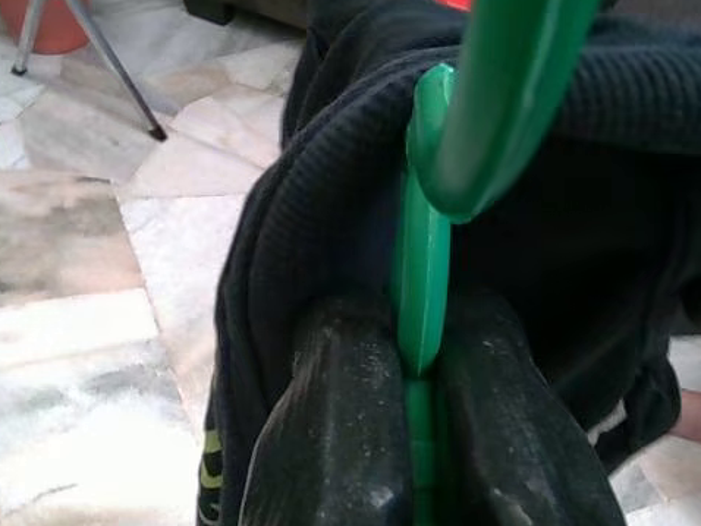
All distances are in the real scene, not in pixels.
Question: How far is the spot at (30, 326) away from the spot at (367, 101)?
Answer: 1047 mm

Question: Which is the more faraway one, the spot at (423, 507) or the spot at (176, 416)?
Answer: the spot at (176, 416)

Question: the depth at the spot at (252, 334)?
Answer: 98 mm

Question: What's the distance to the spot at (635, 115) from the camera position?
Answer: 69 mm

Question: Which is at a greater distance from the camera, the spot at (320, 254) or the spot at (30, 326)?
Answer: the spot at (30, 326)

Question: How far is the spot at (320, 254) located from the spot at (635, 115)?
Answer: 45 mm

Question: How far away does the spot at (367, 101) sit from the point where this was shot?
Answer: 76 mm

